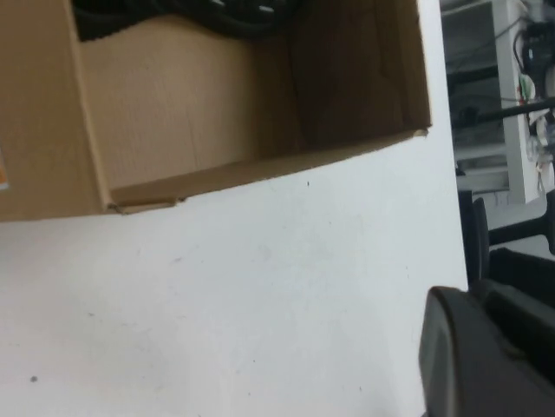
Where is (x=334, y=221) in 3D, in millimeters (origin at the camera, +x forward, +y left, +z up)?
(547, -62, -1)

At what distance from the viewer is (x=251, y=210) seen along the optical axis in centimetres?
44.4

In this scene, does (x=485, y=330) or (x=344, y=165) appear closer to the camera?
(x=485, y=330)

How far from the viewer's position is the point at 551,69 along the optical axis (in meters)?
1.44

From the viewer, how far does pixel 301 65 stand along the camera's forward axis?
0.48 metres

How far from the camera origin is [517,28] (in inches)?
51.34

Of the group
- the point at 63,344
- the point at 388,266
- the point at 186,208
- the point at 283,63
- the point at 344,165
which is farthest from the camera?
the point at 388,266

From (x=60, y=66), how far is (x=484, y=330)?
16.3cm

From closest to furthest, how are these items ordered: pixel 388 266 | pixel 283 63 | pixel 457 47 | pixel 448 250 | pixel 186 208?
pixel 186 208
pixel 283 63
pixel 388 266
pixel 448 250
pixel 457 47

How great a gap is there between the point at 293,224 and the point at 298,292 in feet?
0.21

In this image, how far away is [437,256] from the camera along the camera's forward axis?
0.76m

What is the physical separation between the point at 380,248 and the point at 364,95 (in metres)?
0.23

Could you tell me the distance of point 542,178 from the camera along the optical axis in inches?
59.46

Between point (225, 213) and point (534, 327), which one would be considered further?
point (225, 213)

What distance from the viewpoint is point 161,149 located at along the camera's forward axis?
36.7cm

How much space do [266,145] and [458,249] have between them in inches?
19.25

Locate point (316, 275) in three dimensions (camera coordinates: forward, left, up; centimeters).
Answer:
(51.6, -4.2, -5.4)

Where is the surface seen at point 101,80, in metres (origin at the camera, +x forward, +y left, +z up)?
(0.329, 0.108, 0.087)

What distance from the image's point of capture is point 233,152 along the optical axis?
1.399 feet

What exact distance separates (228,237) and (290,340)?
12.1 cm

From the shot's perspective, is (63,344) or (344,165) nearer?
(63,344)

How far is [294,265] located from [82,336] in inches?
8.62

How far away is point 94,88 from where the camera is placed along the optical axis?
1.069 feet
